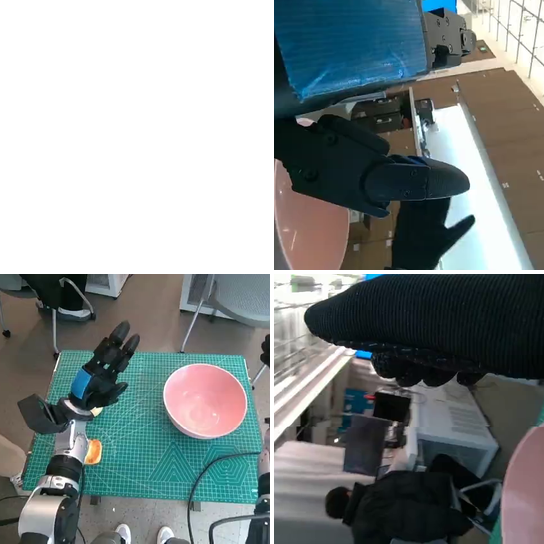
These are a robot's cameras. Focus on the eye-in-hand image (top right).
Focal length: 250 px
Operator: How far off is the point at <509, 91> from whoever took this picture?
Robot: Around 325.0 cm.
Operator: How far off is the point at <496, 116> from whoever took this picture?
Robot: Around 296.5 cm.
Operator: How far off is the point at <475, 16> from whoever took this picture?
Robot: Around 503.8 cm.
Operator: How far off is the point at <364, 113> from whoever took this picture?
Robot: Around 334.4 cm.
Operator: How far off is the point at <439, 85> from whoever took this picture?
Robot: Around 376.7 cm.
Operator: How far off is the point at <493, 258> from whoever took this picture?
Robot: Around 209.9 cm.
